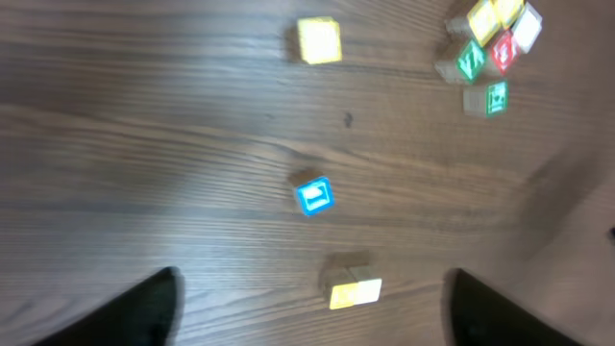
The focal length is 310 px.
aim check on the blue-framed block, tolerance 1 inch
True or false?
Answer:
False
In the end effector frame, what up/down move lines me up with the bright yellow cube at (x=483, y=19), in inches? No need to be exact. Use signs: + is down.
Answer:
-3
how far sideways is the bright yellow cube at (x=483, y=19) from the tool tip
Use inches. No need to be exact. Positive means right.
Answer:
7
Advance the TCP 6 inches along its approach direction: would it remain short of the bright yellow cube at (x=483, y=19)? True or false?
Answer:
True
